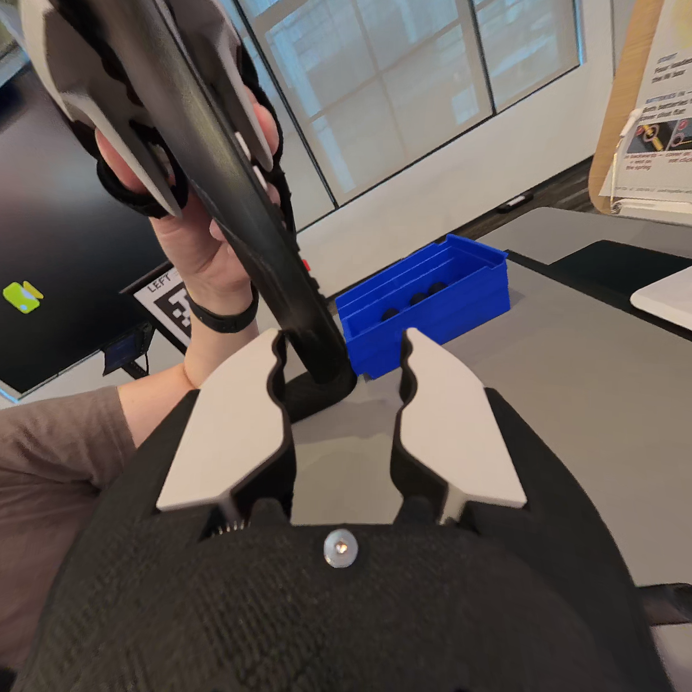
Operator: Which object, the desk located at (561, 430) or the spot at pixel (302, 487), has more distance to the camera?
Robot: spot at pixel (302, 487)
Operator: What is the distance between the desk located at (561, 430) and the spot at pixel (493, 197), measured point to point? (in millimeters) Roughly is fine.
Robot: 3090
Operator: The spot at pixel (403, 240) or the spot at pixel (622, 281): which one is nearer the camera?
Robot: spot at pixel (622, 281)
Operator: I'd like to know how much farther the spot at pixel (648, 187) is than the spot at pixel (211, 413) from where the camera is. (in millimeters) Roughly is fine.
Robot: 213
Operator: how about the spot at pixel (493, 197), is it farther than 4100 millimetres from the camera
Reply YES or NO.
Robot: NO
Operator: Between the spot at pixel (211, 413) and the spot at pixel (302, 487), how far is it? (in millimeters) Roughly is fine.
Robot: 387
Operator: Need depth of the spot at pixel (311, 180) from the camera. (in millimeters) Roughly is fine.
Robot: 2639
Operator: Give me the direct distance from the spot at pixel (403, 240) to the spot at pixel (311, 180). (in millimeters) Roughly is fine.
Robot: 1026
